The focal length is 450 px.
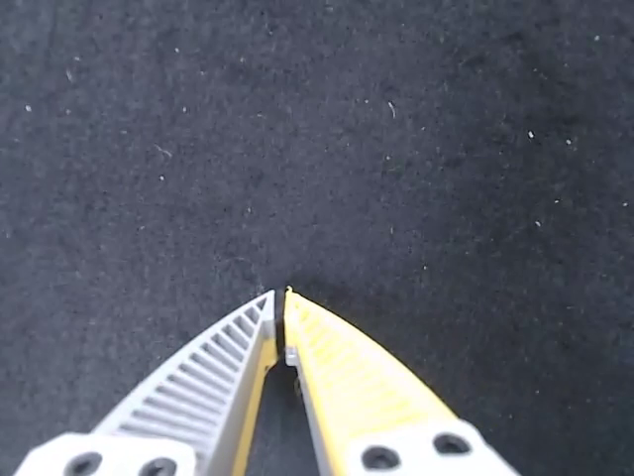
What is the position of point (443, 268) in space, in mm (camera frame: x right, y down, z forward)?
(40, 10, 133)

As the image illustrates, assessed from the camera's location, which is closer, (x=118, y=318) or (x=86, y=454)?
(x=86, y=454)

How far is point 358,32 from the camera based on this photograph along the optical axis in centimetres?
13.4

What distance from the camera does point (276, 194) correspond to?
13.0cm

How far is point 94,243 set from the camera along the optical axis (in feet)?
0.414

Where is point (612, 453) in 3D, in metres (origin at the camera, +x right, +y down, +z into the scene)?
(0.092, 0.066, 0.134)

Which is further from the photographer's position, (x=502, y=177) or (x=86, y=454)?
(x=502, y=177)

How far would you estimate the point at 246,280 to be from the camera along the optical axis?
12.8 cm

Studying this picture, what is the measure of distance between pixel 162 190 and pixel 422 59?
8.5 cm

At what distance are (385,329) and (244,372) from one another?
51mm

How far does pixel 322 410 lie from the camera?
85mm

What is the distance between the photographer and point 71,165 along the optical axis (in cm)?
12.6

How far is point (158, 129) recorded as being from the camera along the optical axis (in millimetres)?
129

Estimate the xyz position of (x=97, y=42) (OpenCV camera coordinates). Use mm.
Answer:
(-59, -54, 128)

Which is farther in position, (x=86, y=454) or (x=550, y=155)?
(x=550, y=155)

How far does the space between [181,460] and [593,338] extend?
0.406 feet

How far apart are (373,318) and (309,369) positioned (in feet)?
0.126

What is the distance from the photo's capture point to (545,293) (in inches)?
5.29

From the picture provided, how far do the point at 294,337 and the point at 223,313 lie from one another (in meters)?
0.026

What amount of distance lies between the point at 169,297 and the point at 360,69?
86 millimetres

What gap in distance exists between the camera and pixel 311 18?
13.3cm
